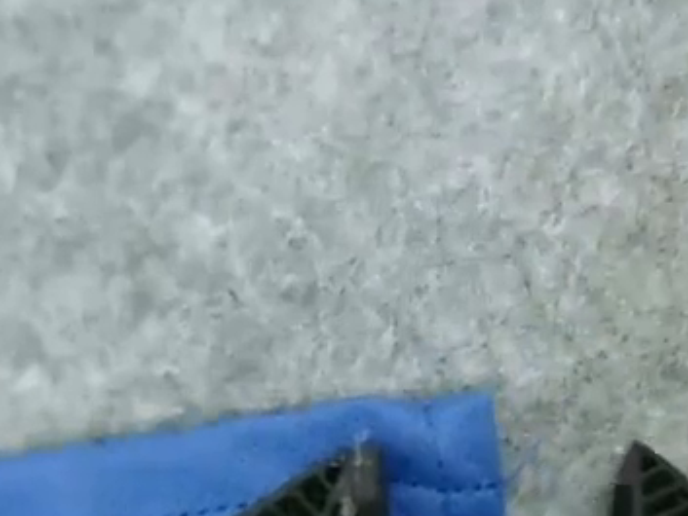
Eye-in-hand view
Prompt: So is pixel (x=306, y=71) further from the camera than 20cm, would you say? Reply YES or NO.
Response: NO

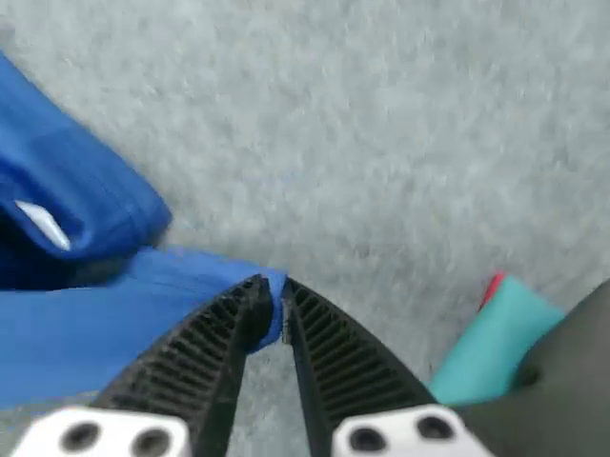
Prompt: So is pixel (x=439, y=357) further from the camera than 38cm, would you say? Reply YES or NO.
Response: NO

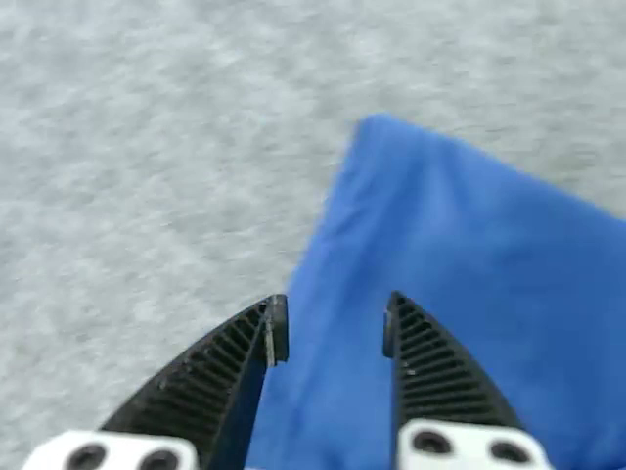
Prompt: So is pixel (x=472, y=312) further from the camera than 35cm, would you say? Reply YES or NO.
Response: NO

